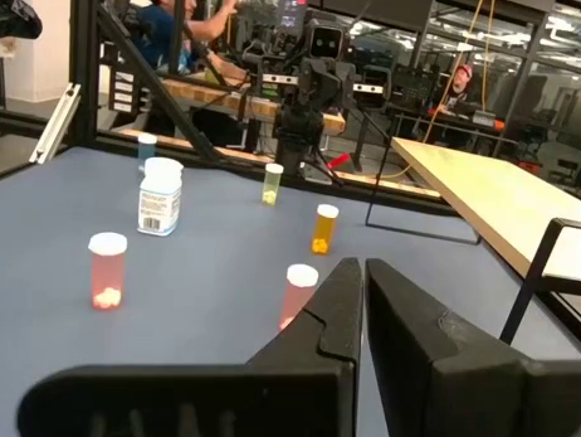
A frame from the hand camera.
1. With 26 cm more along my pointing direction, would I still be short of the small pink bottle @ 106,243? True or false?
false
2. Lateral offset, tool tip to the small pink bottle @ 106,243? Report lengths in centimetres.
left: 19.3 cm
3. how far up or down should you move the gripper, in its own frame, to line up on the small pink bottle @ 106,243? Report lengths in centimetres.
down: 8.6 cm
